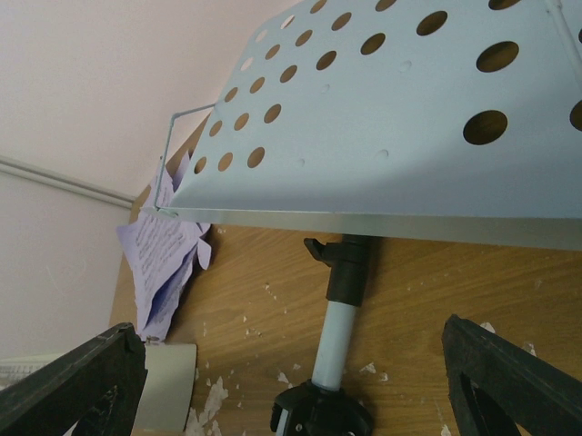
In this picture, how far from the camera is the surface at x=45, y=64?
0.557 metres or so.

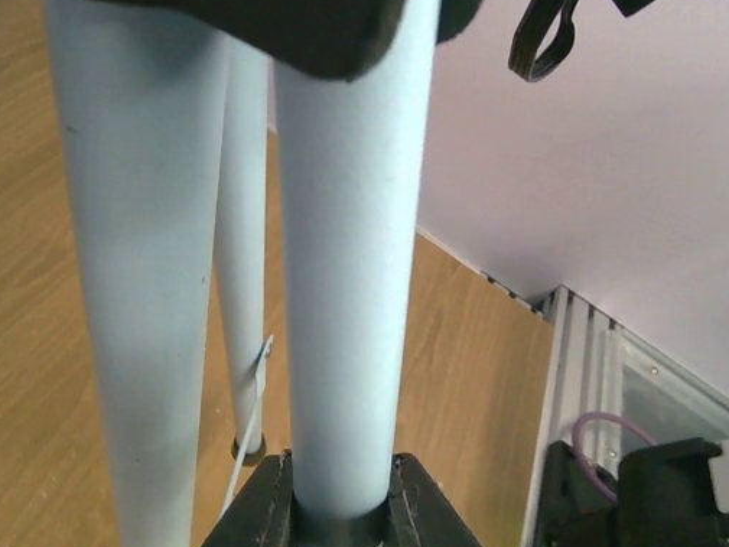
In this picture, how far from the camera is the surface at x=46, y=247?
0.385 metres or so.

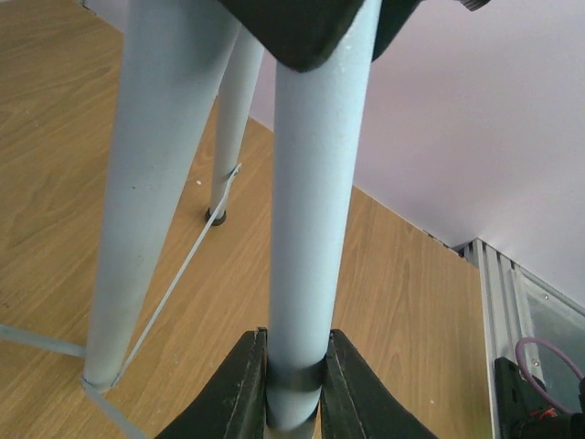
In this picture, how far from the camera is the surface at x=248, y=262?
0.350 metres or so.

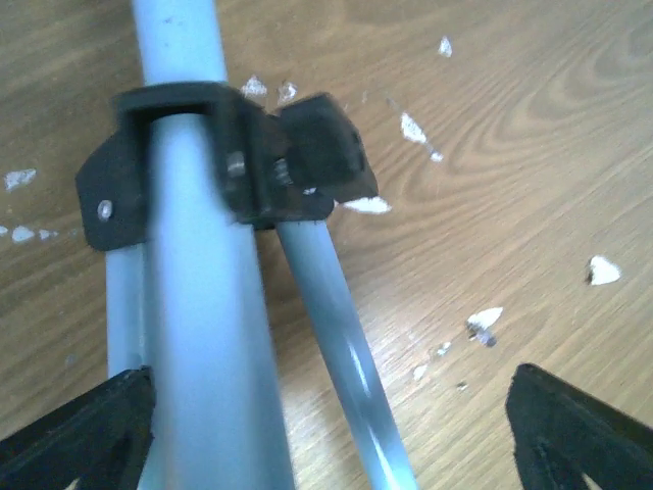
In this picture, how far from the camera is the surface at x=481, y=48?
0.159 metres or so.

